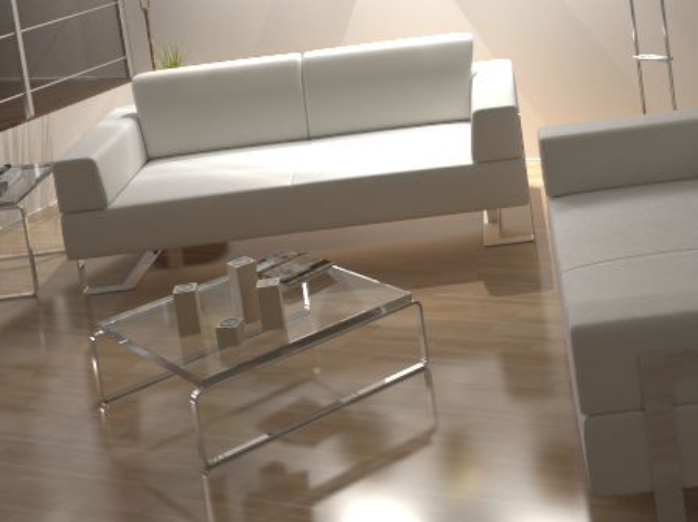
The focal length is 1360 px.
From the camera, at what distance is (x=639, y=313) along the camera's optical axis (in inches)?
121

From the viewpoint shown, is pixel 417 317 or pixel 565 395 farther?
pixel 417 317

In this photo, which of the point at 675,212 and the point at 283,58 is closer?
the point at 675,212

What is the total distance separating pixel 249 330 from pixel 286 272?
354mm

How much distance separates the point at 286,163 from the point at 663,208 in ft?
5.67

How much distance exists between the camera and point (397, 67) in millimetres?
5696

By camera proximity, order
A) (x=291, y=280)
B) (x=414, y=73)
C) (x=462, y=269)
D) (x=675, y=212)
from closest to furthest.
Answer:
1. (x=675, y=212)
2. (x=291, y=280)
3. (x=462, y=269)
4. (x=414, y=73)

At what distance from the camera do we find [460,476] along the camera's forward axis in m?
3.77

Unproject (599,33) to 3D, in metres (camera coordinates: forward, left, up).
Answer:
(6.00, -1.12, 0.99)

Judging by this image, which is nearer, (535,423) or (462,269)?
(535,423)

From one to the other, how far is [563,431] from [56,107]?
3.87 metres

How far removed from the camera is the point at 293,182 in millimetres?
5254

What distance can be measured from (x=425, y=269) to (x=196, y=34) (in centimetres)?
248

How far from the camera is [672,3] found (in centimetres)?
578

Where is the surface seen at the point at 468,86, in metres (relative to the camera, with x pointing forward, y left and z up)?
(5.66, -0.49, 0.71)

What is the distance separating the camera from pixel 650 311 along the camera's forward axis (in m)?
3.07

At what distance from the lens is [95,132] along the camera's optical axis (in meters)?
5.65

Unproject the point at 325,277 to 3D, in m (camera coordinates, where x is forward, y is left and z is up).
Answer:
(4.60, 0.07, -0.05)

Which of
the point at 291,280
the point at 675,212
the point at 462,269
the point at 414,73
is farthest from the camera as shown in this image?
the point at 414,73

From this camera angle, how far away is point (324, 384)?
4.45m

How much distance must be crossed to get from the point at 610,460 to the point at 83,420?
1942mm

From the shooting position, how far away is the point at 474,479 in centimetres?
375

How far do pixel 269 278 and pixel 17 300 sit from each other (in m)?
1.77
